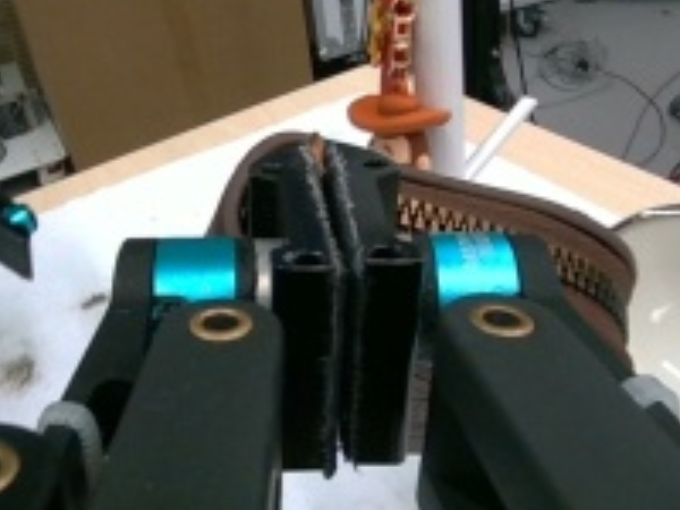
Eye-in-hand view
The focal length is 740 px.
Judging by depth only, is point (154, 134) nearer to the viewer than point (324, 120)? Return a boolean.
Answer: False
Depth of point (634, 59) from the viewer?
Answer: Approx. 86.2 in
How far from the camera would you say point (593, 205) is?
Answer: Approx. 18.1 in
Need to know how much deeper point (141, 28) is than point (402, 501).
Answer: Approx. 62.2 in
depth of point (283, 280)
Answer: Approx. 3.5 in
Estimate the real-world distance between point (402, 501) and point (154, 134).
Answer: Approx. 73.7 in
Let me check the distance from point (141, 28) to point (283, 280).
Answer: Approx. 76.9 in
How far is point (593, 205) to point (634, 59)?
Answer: Approx. 76.0 in
